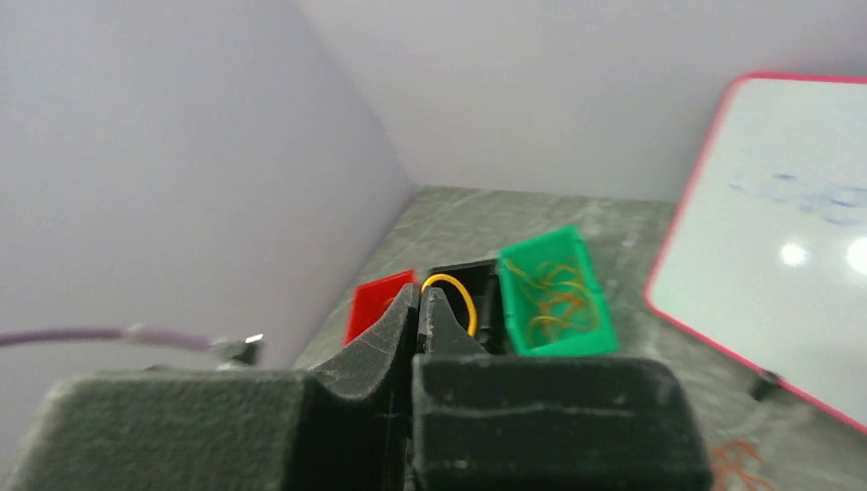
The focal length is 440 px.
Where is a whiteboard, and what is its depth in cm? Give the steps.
Pixel: (757, 283)
Edges: (756, 75), (756, 369)
Apparent size = 369 - 75 = 294 px
Actual size ~ 32.1 cm
Depth = focal length * actual size / apparent size = 440 * 32.1 / 294 = 48.0 cm
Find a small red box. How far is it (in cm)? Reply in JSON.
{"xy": [377, 292], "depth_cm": 77.2}
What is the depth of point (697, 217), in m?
0.53
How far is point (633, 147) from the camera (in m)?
0.65
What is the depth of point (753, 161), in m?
0.48
